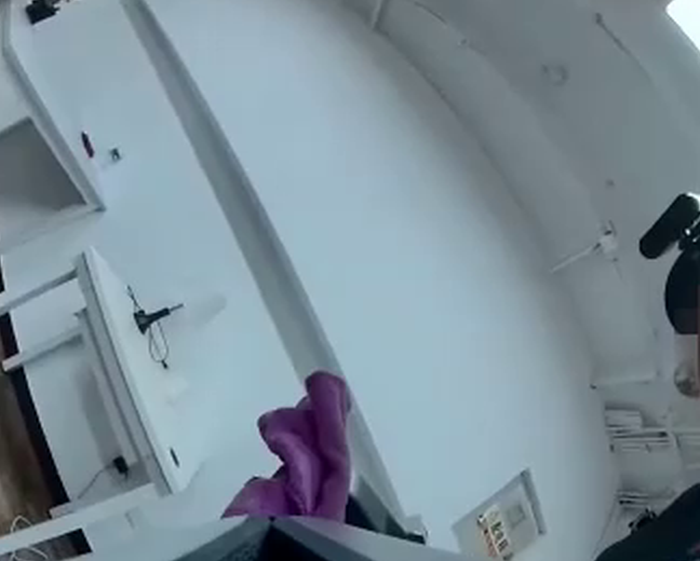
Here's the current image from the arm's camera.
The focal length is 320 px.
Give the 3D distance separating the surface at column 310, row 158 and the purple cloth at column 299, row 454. 1.76 m.
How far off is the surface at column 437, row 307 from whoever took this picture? 1.66 m.
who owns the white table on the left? can't tell from the photo
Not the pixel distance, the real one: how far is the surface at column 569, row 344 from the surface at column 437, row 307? 0.98 m.
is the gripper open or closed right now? looks closed on the purple fabric, though the jaw tips are mostly hidden
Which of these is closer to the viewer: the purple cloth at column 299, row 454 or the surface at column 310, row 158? The purple cloth at column 299, row 454.
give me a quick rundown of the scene It's a tilted, wide-angle view of a mostly white room, with a white table on the left that has a small black object with a cord on it. A crumpled purple fabric item is at the bottom by the gripper, and there are dark shapes at the right edge. A framed picture or panel and some shelf-like stacks are at the lower right.
